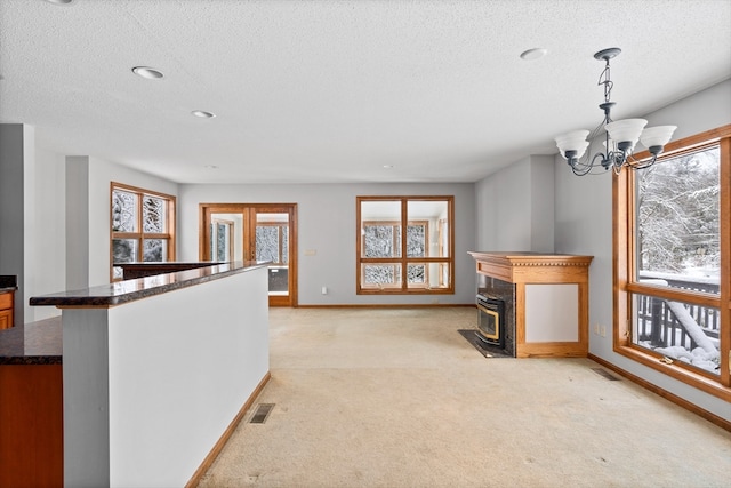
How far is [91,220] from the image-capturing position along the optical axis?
4.76 metres

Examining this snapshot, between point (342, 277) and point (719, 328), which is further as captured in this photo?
point (342, 277)

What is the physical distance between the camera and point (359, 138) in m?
3.95

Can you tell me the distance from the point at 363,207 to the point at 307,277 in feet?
5.47

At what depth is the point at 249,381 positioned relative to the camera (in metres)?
2.85

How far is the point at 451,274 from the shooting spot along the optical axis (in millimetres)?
7062

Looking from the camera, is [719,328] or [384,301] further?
[384,301]

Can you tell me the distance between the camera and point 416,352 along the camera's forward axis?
421cm

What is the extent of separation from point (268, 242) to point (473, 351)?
4345 mm

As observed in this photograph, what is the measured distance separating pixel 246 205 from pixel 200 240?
3.52 ft

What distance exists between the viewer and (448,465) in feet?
6.88

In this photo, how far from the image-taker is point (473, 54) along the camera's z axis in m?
2.14

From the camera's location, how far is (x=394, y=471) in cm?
205

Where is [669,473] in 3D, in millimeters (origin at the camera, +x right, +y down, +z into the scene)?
(1633, 1231, 2029)

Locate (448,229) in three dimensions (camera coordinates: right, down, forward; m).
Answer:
(1.56, -0.28, 7.14)

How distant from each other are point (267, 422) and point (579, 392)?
8.13ft

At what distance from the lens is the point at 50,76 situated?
2396mm

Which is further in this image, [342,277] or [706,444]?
[342,277]

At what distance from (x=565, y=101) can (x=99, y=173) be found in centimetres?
537

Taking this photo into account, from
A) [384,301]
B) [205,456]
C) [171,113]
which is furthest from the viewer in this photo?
[384,301]

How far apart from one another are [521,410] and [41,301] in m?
2.87

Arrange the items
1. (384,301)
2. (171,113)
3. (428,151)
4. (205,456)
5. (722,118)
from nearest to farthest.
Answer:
(205,456) < (722,118) < (171,113) < (428,151) < (384,301)

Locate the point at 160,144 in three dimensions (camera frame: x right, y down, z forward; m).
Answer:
(-2.26, -1.10, 4.17)
